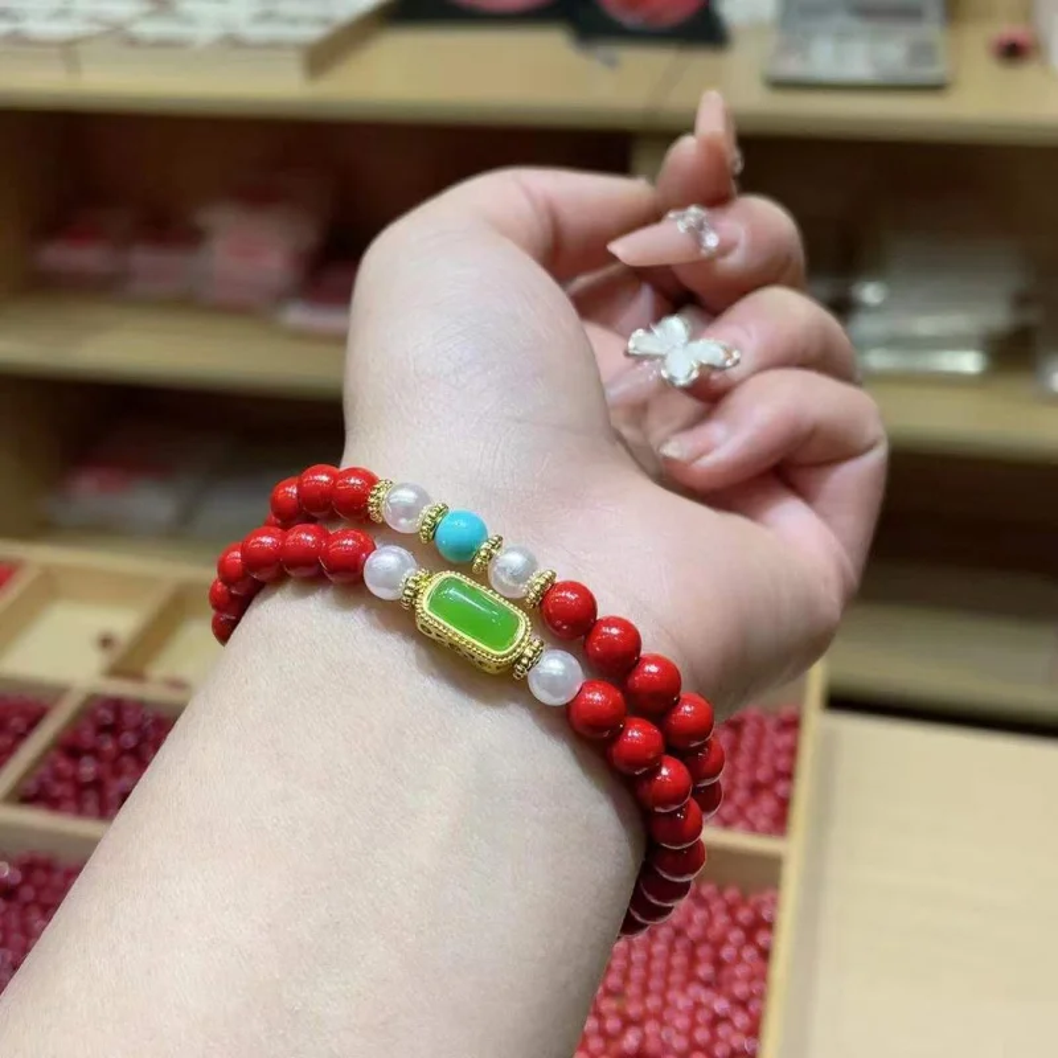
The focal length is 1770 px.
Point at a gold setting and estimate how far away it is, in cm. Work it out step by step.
Location: (464, 640)
Opposite edges: (407, 578), (533, 663)
Span in the image = √((533 − 407)² + (663 − 578)²) = 152 px
Actual span ≈ 1.9 cm
Depth = focal length × actual span ÷ span in the image = 1770 × 1.9 ÷ 152 = 22.1 cm
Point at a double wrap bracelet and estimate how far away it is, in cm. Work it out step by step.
Location: (503, 643)
Opposite edges: (281, 484), (717, 802)
Span in the image = √((717 − 281)² + (802 − 484)²) = 540 px
Actual span ≈ 7.0 cm
Depth = focal length × actual span ÷ span in the image = 1770 × 7.0 ÷ 540 = 22.9 cm
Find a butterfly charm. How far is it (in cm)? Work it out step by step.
Location: (680, 351)
Opposite edges: (628, 339), (734, 365)
Span in the image = √((734 − 628)² + (365 − 339)²) = 109 px
Actual span ≈ 1.7 cm
Depth = focal length × actual span ÷ span in the image = 1770 × 1.7 ÷ 109 = 27.6 cm
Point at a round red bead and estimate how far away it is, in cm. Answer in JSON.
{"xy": [653, 685], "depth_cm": 22.7}
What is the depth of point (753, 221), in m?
0.288
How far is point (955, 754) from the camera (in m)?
0.395
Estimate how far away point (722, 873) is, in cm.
37.4
